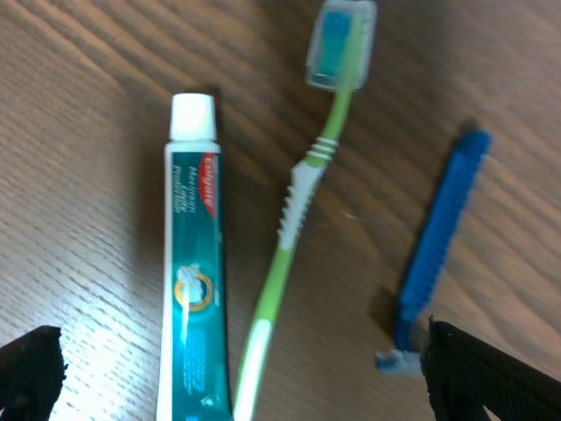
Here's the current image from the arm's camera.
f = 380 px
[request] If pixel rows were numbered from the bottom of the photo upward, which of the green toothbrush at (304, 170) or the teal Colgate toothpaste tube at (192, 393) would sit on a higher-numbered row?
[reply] the green toothbrush
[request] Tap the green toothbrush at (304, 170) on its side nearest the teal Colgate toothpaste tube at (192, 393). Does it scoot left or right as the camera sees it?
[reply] right
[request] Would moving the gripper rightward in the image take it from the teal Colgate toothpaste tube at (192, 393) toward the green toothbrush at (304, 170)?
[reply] yes
